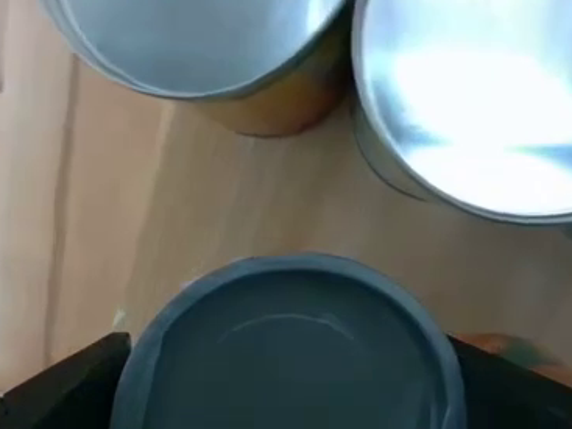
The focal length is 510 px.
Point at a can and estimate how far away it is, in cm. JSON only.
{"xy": [289, 407], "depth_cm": 9.9}
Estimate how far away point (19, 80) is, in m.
0.27
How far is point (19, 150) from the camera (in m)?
0.27
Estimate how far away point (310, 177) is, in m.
0.20
